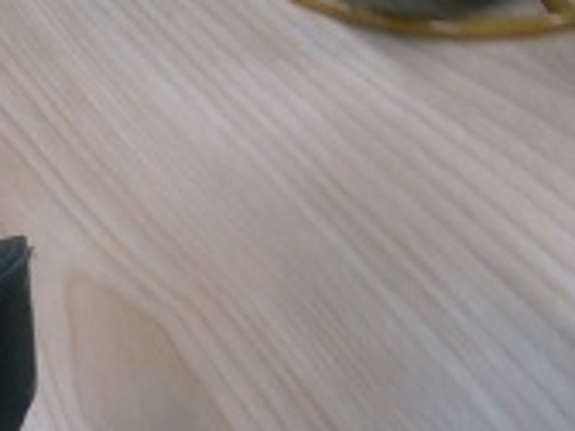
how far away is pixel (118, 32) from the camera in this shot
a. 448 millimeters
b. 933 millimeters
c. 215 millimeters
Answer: c
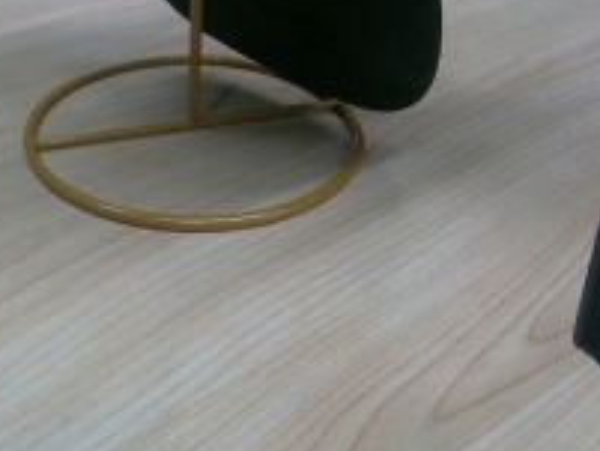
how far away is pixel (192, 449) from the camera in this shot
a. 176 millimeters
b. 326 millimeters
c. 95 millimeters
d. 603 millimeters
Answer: a
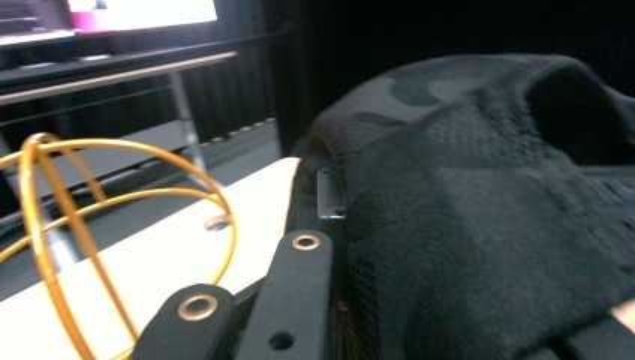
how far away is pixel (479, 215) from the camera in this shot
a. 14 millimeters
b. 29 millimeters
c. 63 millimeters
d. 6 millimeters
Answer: c
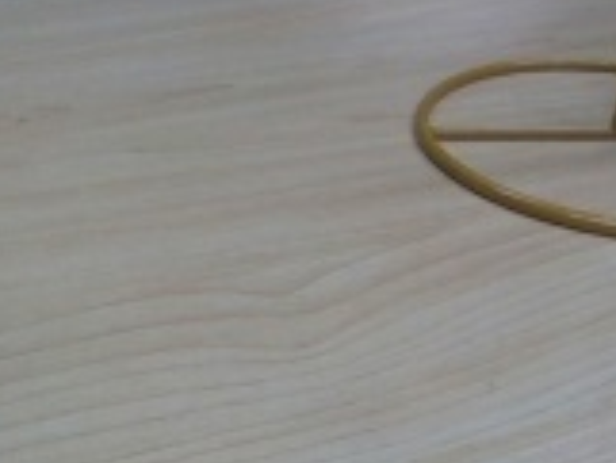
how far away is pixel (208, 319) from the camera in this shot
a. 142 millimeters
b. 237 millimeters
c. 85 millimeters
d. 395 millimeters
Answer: b
